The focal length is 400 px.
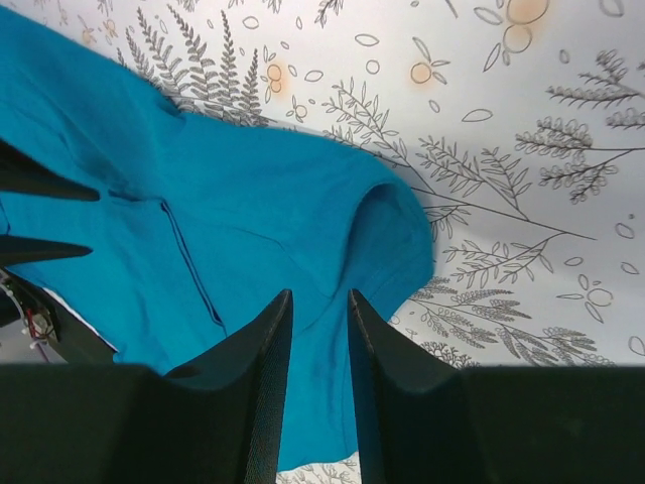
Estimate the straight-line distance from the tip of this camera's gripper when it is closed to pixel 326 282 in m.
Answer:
0.07

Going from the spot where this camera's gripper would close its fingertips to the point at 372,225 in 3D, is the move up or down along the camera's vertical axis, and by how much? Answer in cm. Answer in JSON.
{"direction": "up", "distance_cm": 3.0}

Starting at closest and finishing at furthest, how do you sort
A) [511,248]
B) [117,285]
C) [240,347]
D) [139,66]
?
[240,347] < [511,248] < [139,66] < [117,285]

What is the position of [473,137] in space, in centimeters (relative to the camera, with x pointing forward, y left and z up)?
(16.2, -6.2, 4.5)

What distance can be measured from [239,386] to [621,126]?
5.88 inches

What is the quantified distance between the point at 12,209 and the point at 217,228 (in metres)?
0.39

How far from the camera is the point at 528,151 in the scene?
0.15m

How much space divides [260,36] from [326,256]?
0.12 meters

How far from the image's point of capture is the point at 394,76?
0.557ft

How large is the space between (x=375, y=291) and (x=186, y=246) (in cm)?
14.8

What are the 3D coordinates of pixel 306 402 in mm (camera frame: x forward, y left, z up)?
(285, 12, -113)

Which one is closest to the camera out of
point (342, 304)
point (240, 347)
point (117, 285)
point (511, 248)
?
point (240, 347)

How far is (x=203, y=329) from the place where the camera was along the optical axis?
13.03 inches

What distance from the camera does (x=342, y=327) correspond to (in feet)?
0.78

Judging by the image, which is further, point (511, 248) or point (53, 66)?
point (53, 66)

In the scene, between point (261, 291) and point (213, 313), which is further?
point (213, 313)

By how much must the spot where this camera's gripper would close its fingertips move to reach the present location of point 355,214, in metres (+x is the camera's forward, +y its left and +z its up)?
(0.037, -0.017, 0.034)

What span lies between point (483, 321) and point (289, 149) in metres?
0.13

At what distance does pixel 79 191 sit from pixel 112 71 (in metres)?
0.09

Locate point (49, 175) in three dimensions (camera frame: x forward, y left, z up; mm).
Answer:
(240, 168, 43)

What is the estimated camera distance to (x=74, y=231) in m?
0.41

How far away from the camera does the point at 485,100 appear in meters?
0.15

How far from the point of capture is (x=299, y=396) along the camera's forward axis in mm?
287

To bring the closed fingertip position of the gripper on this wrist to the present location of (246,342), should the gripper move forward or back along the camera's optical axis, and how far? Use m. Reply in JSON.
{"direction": "back", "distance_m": 0.056}

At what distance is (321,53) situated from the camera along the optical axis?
0.18m

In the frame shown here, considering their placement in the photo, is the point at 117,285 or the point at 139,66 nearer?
the point at 139,66

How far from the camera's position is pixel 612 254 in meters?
0.15
